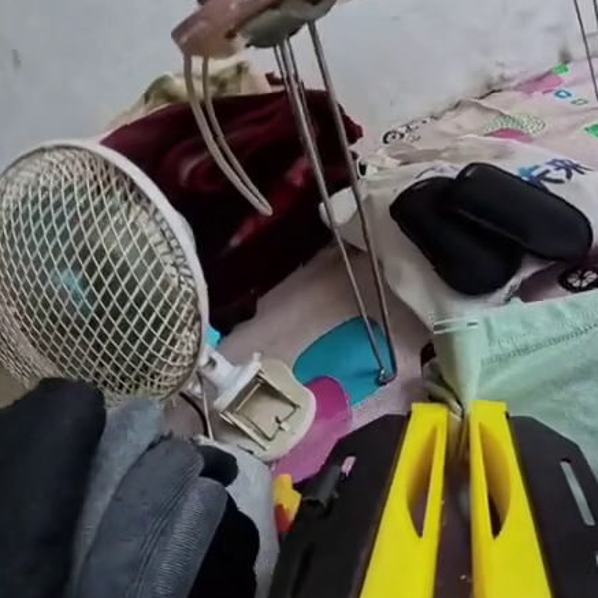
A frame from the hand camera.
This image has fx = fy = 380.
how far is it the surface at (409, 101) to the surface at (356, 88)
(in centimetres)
Best guess: 14.6 centimetres.
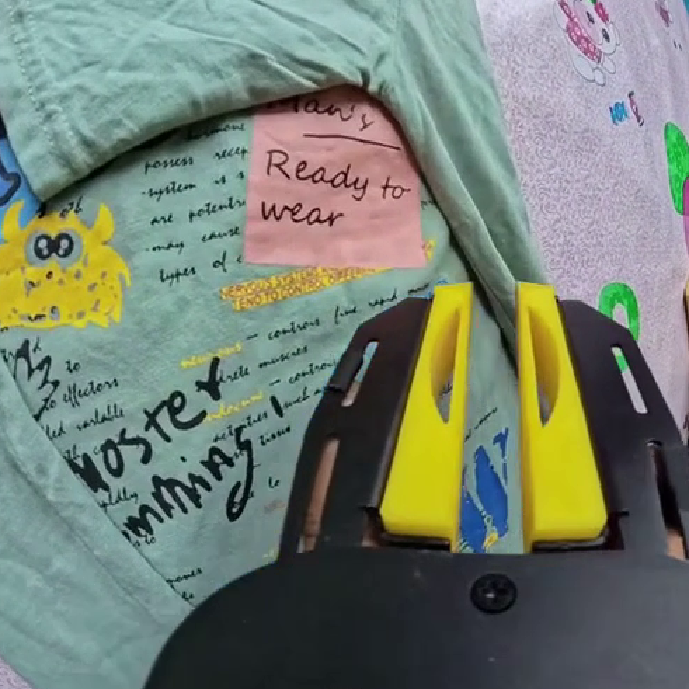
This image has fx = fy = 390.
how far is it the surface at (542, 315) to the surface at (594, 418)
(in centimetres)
Best guess: 3.7 centimetres.
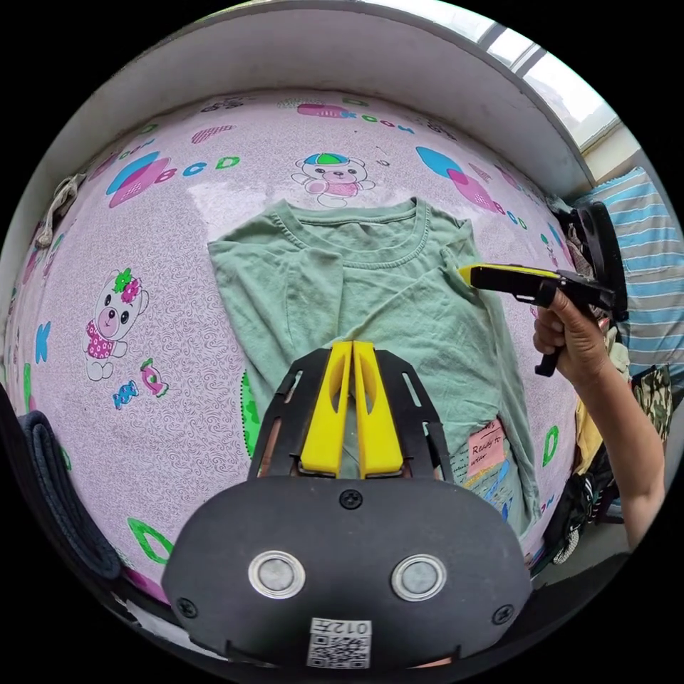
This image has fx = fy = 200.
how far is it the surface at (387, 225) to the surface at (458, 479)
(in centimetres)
Best guess: 33.3 centimetres.
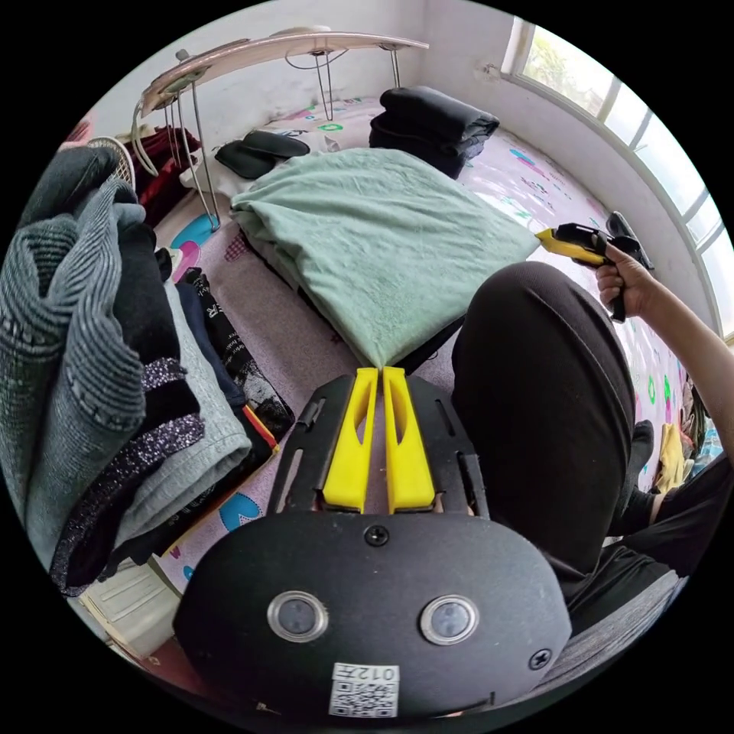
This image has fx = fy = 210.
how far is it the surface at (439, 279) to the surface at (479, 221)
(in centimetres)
Best guess: 14.4 centimetres.
